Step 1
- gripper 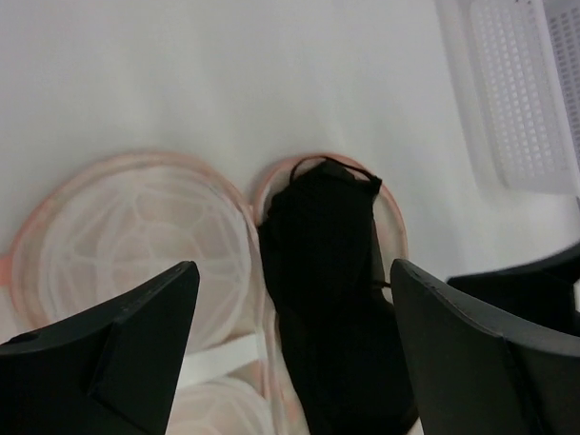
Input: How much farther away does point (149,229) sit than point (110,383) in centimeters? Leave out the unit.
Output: 20.6
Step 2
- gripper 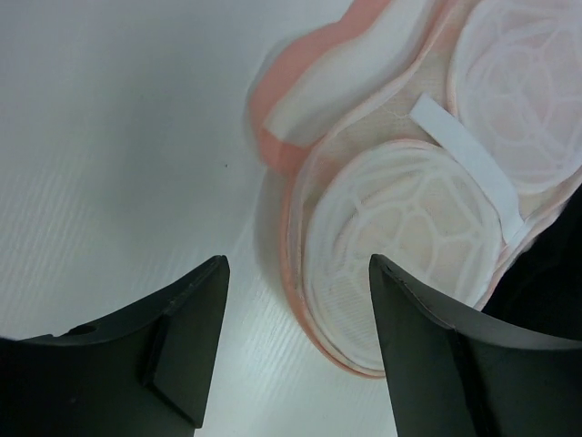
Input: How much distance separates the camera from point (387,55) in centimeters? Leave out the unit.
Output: 22.9
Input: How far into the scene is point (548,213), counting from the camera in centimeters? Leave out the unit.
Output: 25.7
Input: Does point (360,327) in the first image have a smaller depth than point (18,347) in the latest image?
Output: no
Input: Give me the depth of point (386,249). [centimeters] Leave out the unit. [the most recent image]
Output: 23.6
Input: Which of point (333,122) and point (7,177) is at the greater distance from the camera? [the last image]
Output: point (333,122)
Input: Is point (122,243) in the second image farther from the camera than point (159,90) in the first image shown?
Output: no
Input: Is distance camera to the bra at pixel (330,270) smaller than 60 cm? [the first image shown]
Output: yes
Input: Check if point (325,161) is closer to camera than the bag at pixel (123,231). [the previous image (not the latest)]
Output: no
